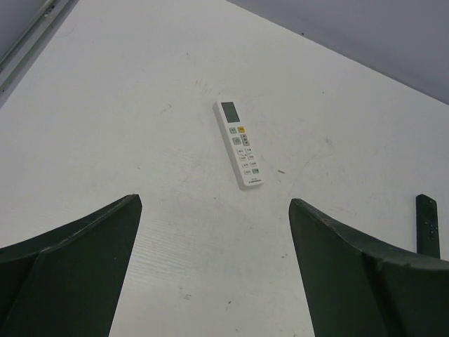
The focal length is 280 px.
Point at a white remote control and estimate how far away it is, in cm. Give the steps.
Location: (237, 142)
Endpoints: (226, 147), (250, 139)
Size in pixels = sqrt((250 - 226)**2 + (147 - 139)**2) = 25 px
True size ~ 4.0 cm
Distance from the camera = focal length * true size / size in pixels = 280 * 4.0 / 25 = 44.8 cm
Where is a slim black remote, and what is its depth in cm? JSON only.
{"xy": [428, 238], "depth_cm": 46.9}
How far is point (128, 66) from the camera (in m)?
0.42
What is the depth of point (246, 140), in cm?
41.7
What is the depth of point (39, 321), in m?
0.07
